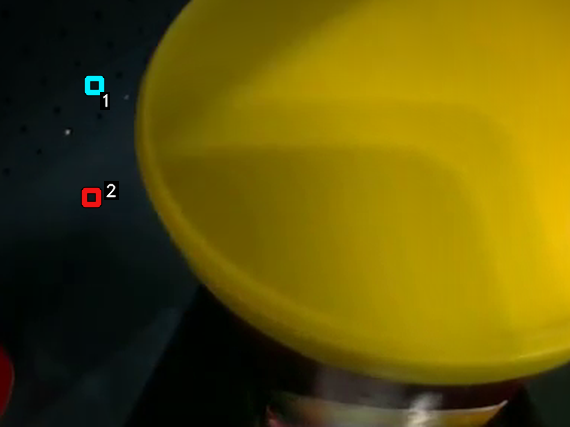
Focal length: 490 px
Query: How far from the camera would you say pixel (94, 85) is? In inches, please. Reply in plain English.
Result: In camera coordinates, pixel (94, 85) has a depth of 14.3 inches.
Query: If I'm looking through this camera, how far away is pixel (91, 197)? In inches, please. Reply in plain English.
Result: Pixel (91, 197) appears at a camera distance of 13.9 inches.
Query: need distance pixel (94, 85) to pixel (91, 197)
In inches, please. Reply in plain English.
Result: A straight line from pixel (94, 85) to pixel (91, 197) would be 3.2 inches long.
